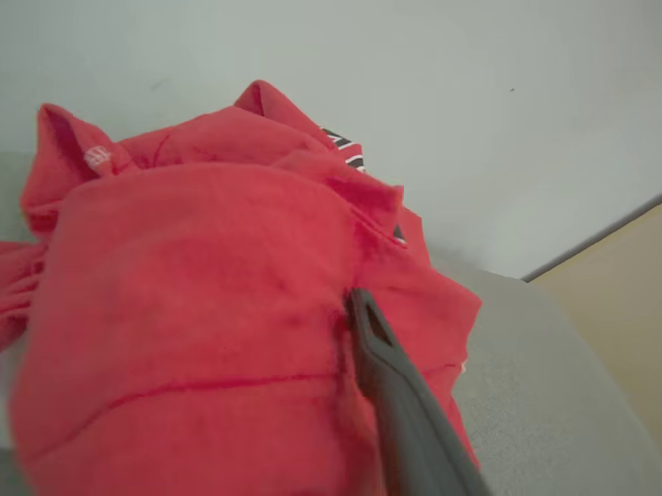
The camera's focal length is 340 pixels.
(1) Which one is closer up, the spot at (442, 160) or the spot at (471, 29)?
Solution: spot at (471, 29)
(2) What is the direct line distance between the spot at (574, 51) and the spot at (454, 187)? (Unit: cm) No need to be exact. Number only.
Solution: 21
(3) How far off is the spot at (574, 51) from whoever took this picture? (Unit: cm) No need to be exact. Number only.
Solution: 40
(4) How far apart, point to point, are the spot at (471, 29) and the spot at (442, 160)? (Unit: cm) No need to be exact. Number only.
Solution: 16
(5) Tell me the distance from the camera to the spot at (549, 76). (Unit: cm) No need to be exact. Number only.
Solution: 41
(6) What's the depth to the spot at (454, 187)? (Unit: cm) No need to be exact. Number only.
Solution: 53
